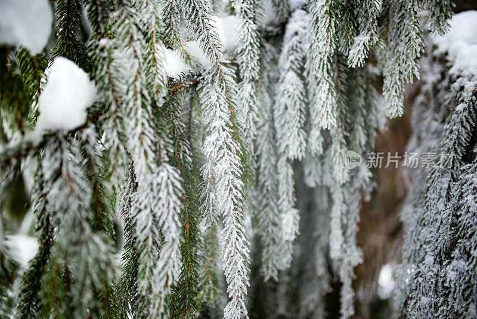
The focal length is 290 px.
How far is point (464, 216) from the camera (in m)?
0.415
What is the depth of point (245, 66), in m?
0.462
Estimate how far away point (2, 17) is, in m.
0.345
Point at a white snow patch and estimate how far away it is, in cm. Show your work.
Location: (65, 97)
Edge pixels: (55, 129), (74, 63)
Span in pixels = √((74 - 55)² + (129 - 63)²) = 69 px
Physical span ≈ 8.5 cm
Distance from the camera = focal length × physical span / span in pixels = 290 × 8.5 / 69 = 35.7 cm
